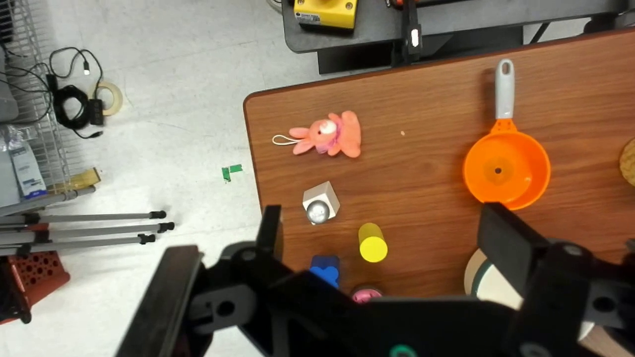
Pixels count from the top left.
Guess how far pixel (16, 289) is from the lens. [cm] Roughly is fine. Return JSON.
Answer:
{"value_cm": 112}
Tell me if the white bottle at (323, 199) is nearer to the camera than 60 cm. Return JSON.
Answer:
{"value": true}
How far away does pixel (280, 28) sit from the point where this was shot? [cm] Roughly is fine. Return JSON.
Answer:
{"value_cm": 117}
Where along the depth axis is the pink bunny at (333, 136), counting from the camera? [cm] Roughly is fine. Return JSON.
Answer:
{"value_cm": 42}
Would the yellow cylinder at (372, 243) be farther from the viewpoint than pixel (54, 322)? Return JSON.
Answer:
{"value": false}
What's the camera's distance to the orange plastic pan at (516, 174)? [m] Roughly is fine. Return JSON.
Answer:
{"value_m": 0.43}
